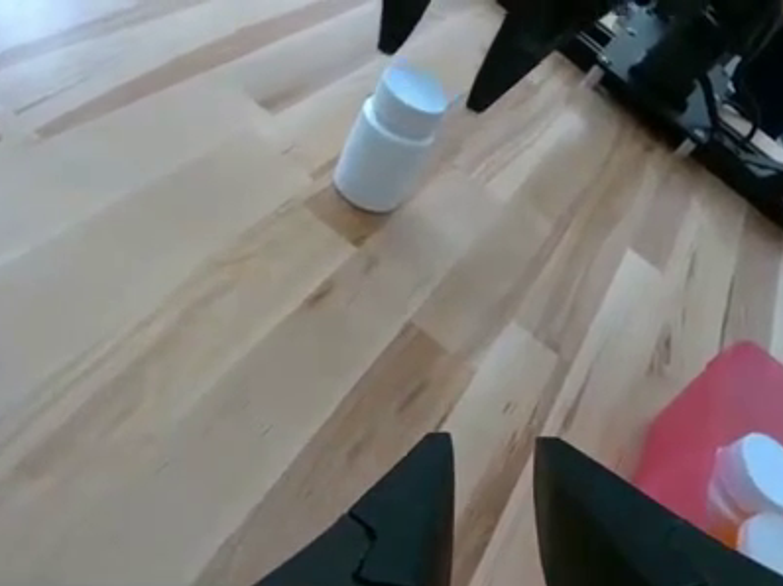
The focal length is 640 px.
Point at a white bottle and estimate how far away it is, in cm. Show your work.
Pixel: (388, 146)
Edge pixels: (364, 207), (418, 72)
Apparent span = √((418 − 364)² + (207 − 72)²) = 145 px
Actual span ≈ 7.5 cm
Distance = focal length × actual span / apparent span = 640 × 7.5 / 145 = 33.1 cm
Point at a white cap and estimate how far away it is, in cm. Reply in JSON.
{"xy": [778, 543], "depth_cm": 25.5}
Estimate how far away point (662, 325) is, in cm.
42.6
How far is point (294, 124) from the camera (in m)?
0.367
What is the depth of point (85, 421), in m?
0.228
